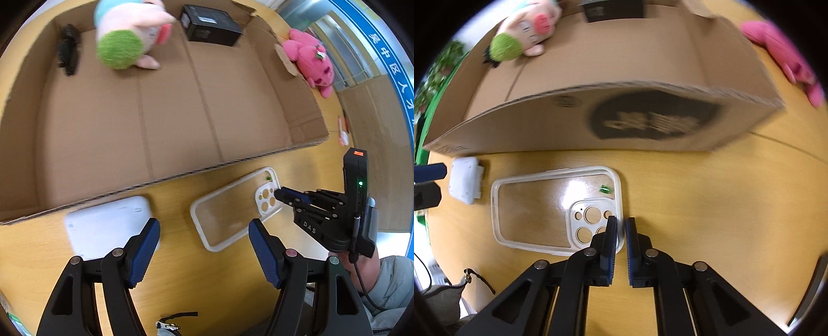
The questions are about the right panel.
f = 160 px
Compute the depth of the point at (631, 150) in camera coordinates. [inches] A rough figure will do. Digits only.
6

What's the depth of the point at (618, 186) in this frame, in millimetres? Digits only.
133

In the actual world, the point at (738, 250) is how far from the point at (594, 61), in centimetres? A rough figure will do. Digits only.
27

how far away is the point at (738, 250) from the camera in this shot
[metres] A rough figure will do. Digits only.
0.12

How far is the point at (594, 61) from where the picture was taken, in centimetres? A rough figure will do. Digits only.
16

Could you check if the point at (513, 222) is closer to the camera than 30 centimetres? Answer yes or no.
Yes

